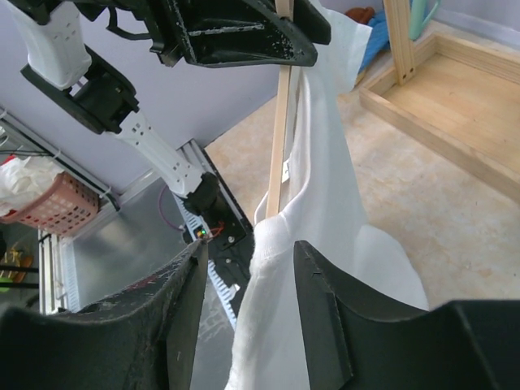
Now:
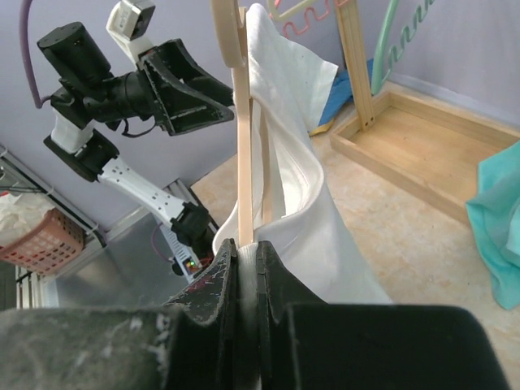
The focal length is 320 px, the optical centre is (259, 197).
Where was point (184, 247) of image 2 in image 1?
[194, 215]
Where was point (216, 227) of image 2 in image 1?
[229, 194]
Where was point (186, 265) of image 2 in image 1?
[197, 233]
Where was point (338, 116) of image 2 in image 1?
[371, 67]
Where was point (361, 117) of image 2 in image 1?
[398, 68]
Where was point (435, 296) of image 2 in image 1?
[472, 286]
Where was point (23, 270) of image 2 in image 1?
[43, 230]
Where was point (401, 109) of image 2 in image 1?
[450, 56]
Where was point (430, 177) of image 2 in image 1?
[478, 143]
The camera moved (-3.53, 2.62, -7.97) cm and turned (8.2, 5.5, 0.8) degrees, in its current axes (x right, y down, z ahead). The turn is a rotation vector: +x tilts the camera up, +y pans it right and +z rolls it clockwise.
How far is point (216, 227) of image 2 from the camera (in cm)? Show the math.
In image 1: (229, 194)
Lens distortion: small
With the camera's turn undone = (229, 194) rotated by (-8.2, -5.5, -0.8) degrees = (197, 241)
Disparity in x = 197 − 216 = -19 px
Pixels from centre = 197 − 259 = -62 px
Depth = (focal length × move right − pixels from centre × move ahead) ÷ disparity = (320 × (-3.53) − (-62) × (-7.97)) ÷ (-19) = (-1129.6 − 494.14) ÷ (-19) = -1623.74 ÷ (-19) = 85.5 cm
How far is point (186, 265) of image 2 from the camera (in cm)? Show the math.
In image 1: (197, 233)
Lens distortion: small
With the camera's turn undone = (197, 233) rotated by (-8.2, -5.5, -0.8) degrees = (163, 283)
Disparity in x = 163 − 186 = -23 px
Pixels from centre = 163 − 259 = -96 px
Depth = (focal length × move right − pixels from centre × move ahead) ÷ disparity = (320 × (-3.53) − (-96) × (-7.97)) ÷ (-23) = (-1129.6 − 765.12) ÷ (-23) = -1894.72 ÷ (-23) = 82.4 cm
